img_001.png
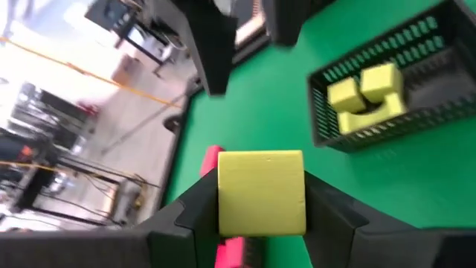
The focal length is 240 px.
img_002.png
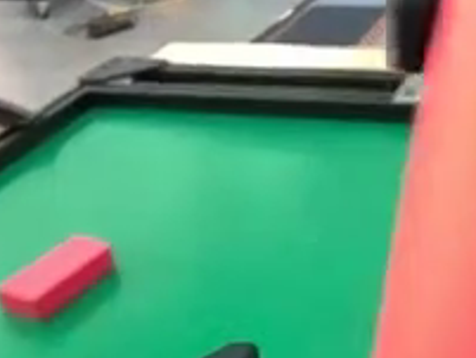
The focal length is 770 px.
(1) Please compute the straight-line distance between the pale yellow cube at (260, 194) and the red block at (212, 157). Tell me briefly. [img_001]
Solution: Around 0.37 meters.
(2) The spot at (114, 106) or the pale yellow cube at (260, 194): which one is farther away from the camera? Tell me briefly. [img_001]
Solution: Farther: the spot at (114, 106)
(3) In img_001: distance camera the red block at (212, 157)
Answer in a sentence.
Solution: The red block at (212, 157) sits about 0.45 meters away.
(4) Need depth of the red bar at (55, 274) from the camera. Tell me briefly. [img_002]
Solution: Close to 0.46 meters.
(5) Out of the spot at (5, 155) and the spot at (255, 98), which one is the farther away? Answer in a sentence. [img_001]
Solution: My answer is the spot at (5, 155).
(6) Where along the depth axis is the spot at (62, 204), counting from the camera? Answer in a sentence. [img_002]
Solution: Its depth is about 0.58 meters.
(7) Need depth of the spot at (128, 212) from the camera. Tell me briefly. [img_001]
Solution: Somewhere near 2.90 meters.
